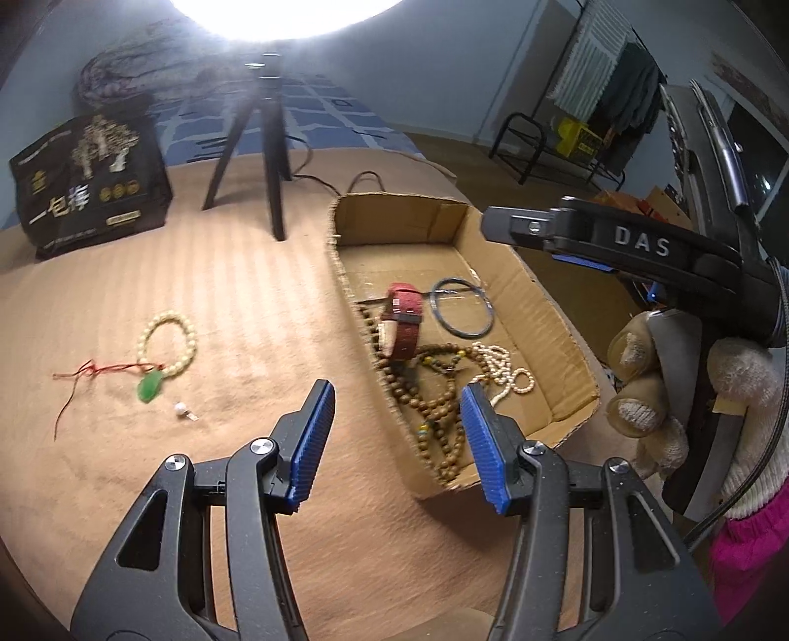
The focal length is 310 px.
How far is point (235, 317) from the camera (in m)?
0.237
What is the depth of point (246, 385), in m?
0.204
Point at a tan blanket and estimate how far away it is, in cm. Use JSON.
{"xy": [376, 561], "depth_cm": 15.0}
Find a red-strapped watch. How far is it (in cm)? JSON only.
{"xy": [398, 328], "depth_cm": 20.8}
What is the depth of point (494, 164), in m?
1.692
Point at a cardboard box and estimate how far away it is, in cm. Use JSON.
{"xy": [384, 239], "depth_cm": 33.1}
